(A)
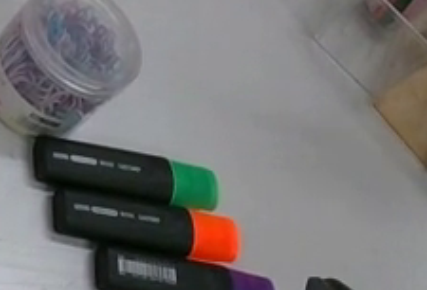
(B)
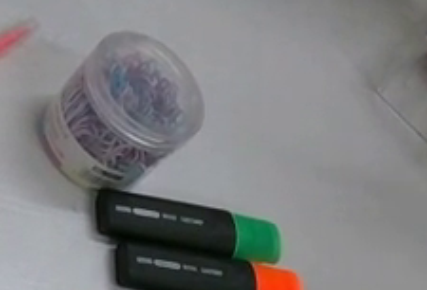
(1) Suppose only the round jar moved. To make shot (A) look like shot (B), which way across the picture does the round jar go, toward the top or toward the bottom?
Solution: toward the bottom
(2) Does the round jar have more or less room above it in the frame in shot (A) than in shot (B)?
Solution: less
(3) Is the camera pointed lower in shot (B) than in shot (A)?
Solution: no
